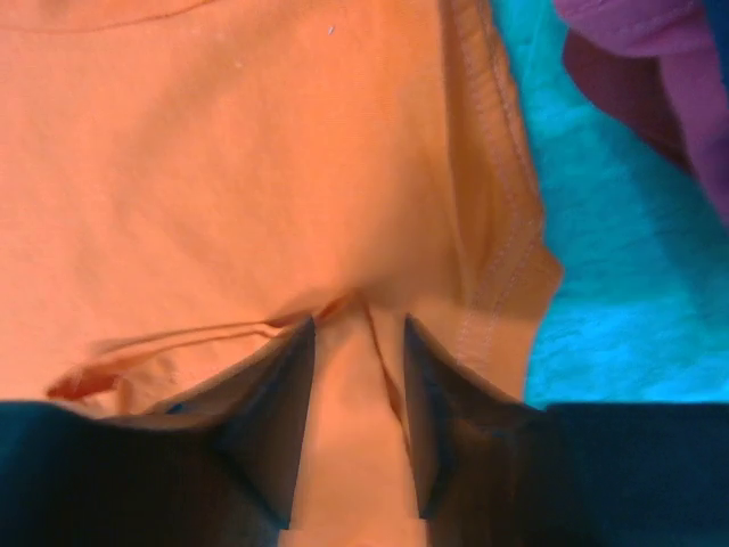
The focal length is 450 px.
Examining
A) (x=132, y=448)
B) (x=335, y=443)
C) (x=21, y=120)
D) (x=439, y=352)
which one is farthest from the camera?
(x=335, y=443)

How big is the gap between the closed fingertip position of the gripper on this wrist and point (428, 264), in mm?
35

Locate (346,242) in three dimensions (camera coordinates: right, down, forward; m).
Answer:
(-0.010, -0.011, 0.163)

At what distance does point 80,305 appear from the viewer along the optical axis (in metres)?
0.19

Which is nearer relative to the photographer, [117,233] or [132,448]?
[132,448]

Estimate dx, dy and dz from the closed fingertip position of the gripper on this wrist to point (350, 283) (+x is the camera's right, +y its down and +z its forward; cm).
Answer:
(-0.4, -1.4, 2.0)

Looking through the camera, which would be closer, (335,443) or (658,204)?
(658,204)

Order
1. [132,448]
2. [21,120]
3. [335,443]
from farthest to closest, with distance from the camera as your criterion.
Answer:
[335,443], [21,120], [132,448]

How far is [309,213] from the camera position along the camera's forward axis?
161 millimetres

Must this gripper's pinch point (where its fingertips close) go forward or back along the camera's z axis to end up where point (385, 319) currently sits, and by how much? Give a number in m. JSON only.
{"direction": "forward", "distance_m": 0.024}

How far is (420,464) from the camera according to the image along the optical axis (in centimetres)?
9.6

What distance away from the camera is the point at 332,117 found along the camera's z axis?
5.75 inches

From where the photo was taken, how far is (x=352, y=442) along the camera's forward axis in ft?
0.67

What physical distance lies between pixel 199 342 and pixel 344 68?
0.12m

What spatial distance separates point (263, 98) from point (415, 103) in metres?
0.05

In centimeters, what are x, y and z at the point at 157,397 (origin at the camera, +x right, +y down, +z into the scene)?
(-10.0, 5.8, 20.6)

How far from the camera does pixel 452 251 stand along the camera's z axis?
0.16m

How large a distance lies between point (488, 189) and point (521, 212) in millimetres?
14

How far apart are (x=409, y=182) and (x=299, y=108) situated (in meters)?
0.04

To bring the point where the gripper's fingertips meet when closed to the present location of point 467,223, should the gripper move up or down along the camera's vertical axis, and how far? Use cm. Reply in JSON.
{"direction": "up", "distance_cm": 3.5}

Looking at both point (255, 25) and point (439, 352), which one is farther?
point (255, 25)

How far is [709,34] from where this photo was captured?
8.1cm

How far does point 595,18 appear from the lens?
0.09 m

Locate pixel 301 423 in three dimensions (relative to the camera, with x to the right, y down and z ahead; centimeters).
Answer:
(-2.0, 4.3, 12.6)

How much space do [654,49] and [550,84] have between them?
0.151 ft

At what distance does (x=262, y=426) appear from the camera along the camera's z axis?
0.276ft
